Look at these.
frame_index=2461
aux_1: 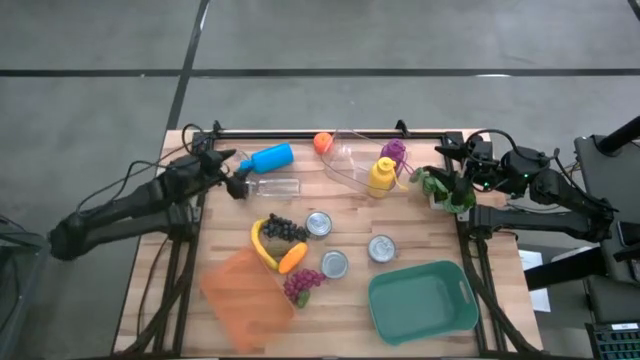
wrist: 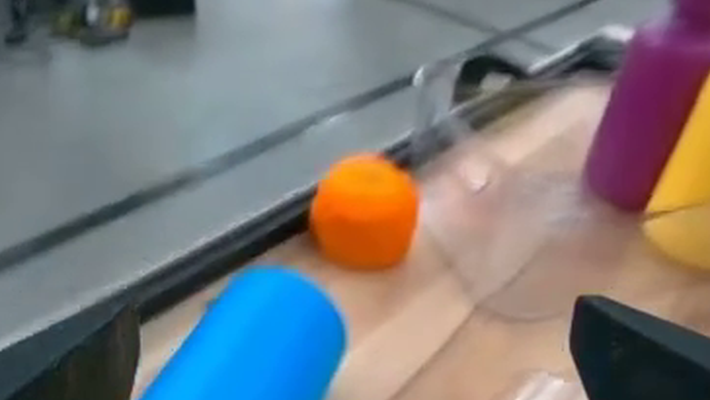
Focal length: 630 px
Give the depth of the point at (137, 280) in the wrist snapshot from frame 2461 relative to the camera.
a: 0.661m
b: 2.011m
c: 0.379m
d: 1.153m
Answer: c
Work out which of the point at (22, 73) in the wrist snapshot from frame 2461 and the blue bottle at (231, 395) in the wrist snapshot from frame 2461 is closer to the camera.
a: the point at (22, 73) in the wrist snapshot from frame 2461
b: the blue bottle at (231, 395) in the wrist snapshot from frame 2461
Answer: b
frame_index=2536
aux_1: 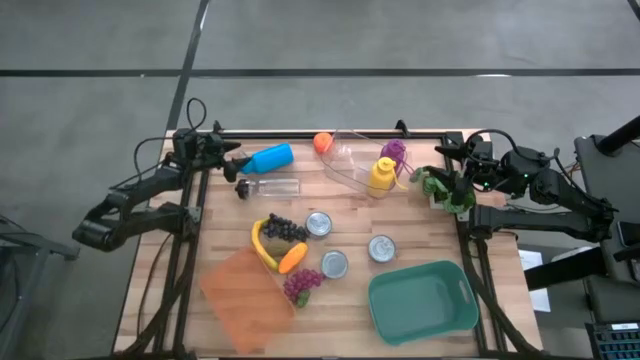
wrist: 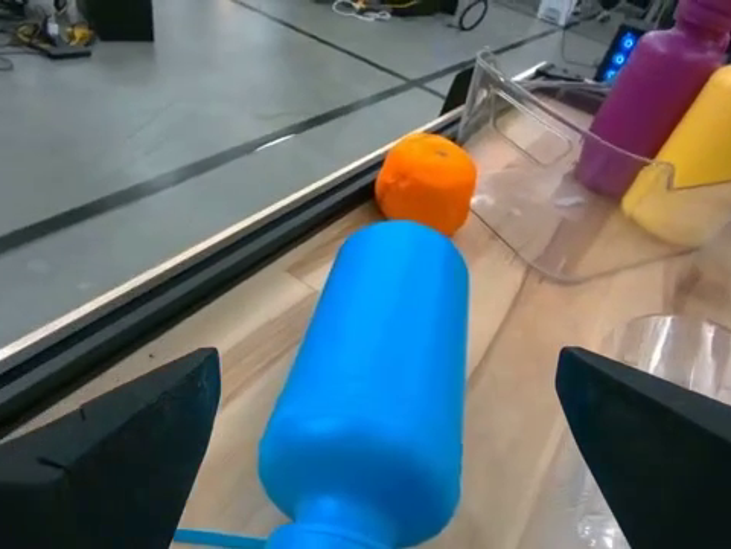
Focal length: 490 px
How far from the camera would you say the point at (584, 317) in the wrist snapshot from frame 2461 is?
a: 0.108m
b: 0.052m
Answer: a
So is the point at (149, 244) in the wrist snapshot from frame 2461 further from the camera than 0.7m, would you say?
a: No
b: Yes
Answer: b
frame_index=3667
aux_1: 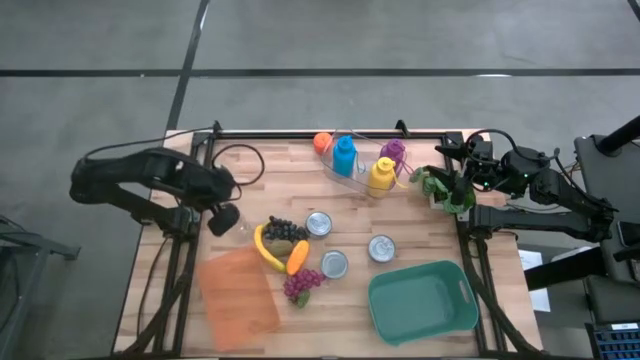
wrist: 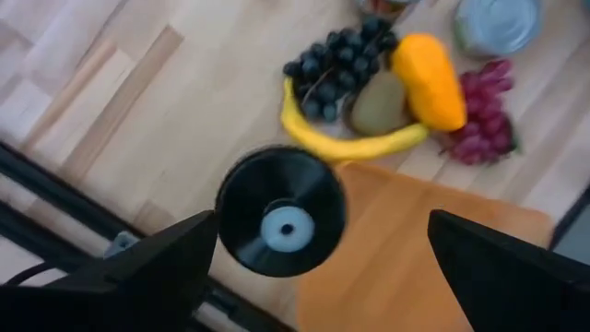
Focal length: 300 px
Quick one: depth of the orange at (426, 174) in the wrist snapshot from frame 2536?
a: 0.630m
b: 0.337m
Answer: b
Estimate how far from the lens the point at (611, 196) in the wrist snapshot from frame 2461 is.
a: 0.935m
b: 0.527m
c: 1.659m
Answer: b
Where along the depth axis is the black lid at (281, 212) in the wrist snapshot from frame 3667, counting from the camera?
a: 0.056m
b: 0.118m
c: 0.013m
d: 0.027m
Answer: b
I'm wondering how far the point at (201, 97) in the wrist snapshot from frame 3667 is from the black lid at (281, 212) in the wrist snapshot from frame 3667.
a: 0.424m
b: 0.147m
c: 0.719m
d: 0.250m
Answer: d
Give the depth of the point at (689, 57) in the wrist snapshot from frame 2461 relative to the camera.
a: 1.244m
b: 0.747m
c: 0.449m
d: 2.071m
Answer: c
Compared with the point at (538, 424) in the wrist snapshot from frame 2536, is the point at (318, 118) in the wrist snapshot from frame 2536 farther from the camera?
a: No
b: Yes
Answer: b
